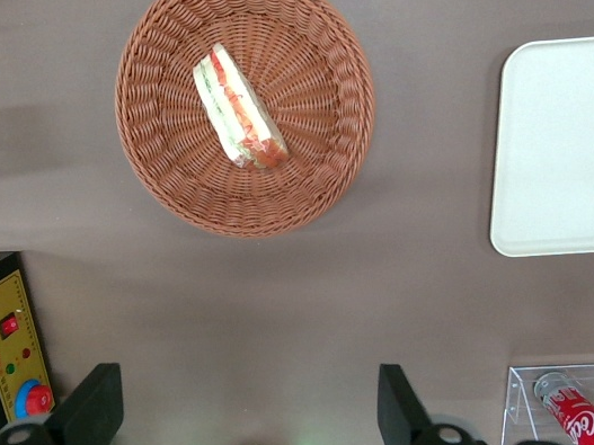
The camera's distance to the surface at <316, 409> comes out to 0.677 metres.
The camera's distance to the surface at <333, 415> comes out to 0.679 metres.
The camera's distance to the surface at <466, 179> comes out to 0.566 metres.
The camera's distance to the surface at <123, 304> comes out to 0.627 metres.
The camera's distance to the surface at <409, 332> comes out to 0.634 metres.
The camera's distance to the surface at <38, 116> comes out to 0.549 metres.
